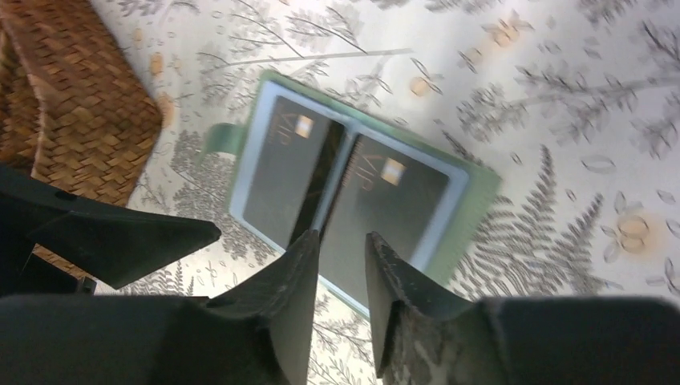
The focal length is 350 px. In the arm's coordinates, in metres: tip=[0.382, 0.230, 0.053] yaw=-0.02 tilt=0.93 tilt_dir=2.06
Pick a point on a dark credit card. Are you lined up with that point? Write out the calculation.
Dark credit card: at (393, 188)
Going straight down, the gripper lands at: (380, 226)
Error right in the picture ~ 0.008 m
Error up in the picture ~ 0.020 m
Picture right, in the arm's axes = (cos(yaw), sin(yaw)) = (cos(-0.02), sin(-0.02)) = (1.000, -0.020)
Picture up, in the arm's axes = (-sin(yaw), cos(yaw)) = (0.020, 1.000)
Move = error right * picture right + error up * picture up = 0.008 * (1.000, -0.020) + 0.020 * (0.020, 1.000) = (0.008, 0.020) m
New position = tip + move = (0.382, 0.230) + (0.008, 0.020) = (0.390, 0.250) m
Distance to move = sqrt(0.008**2 + 0.020**2) = 0.022 m
Lined up (within 0.02 m)? 0.022 >= 0.02, so no
